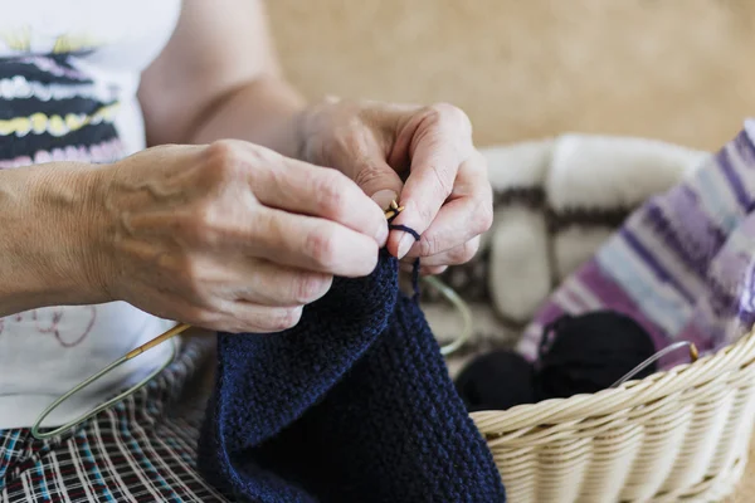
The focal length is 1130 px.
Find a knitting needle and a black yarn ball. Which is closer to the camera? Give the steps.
Knitting needle: at (188, 326), depth ≈ 55.4 cm
Black yarn ball: at (590, 353), depth ≈ 75.7 cm
Comparison: 55.4 < 75.7
Closer: knitting needle
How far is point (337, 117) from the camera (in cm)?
66.1
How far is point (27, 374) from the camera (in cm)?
63.5
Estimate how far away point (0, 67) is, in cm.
64.2
